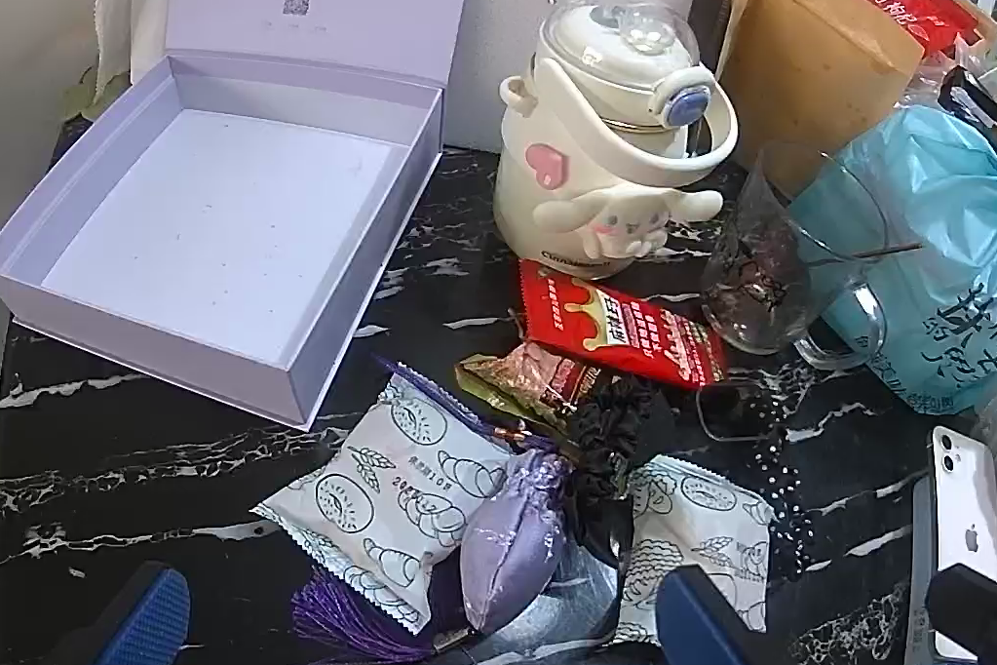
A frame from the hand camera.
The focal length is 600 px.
**The lilac satin sachet — how wide is it in reality? Give it in millimeters. Just the number.**
42

**I'm trying to tell which is farther from the camera, the brown snack pack located at (812, 69) or the lilac satin sachet.**
brown snack pack

**How far from the camera would you say the lavender box is? Give it in millimeters. Just the number.**
385

**Calculate the distance from the lavender box located at (211, 241) to the lilac satin sachet located at (515, 540). Give it in millimeters. Just the number.**
284

